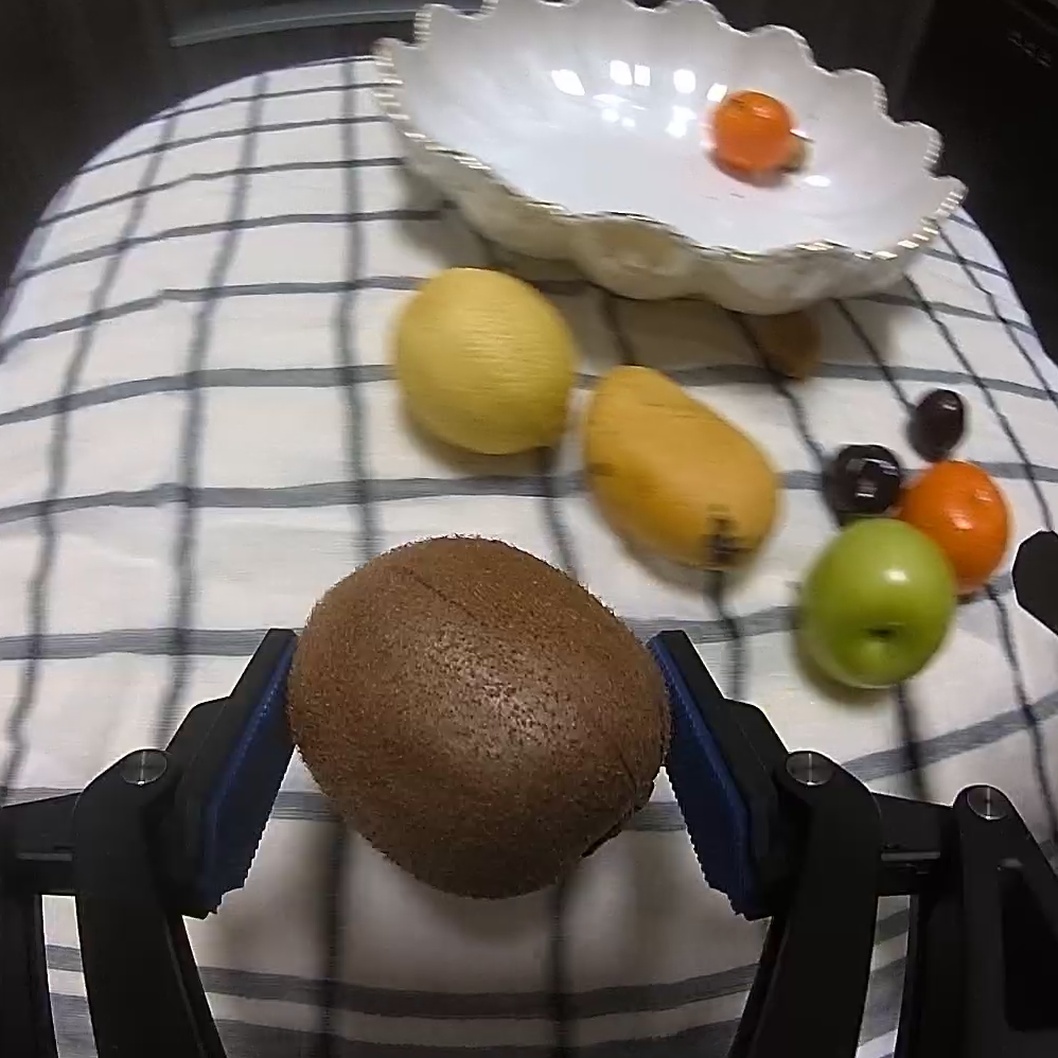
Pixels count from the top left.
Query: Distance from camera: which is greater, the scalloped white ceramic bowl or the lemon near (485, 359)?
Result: the scalloped white ceramic bowl
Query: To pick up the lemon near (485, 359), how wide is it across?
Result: 5.5 cm
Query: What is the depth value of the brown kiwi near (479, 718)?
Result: 8.2 cm
